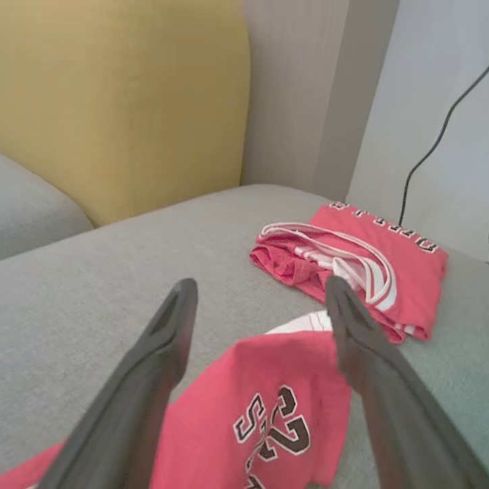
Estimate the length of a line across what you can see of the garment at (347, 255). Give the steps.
Real size ≈ 17.1 cm
Edge pixels: (286, 222), (437, 305)
Size in the image = √((437 - 286)² + (305 - 222)²) = 172 px
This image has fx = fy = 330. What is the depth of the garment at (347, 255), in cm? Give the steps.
Distance = focal length · real size / size in the image = 330 · 17.1 / 172 = 32.8 cm
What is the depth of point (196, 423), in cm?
14.8
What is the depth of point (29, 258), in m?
0.323
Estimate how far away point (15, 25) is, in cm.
54.2
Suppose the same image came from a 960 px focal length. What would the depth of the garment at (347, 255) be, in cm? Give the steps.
Distance = focal length · real size / size in the image = 960 · 17.1 / 172 = 95.4 cm
